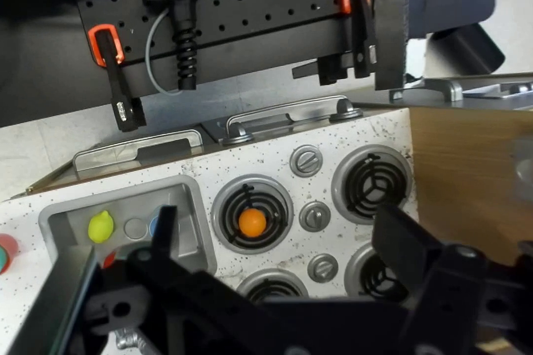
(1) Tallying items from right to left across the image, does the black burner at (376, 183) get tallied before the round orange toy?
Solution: Yes.
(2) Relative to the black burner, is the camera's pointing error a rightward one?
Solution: No.
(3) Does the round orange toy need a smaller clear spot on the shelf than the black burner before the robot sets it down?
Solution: Yes.
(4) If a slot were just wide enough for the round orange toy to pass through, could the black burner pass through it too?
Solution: No.
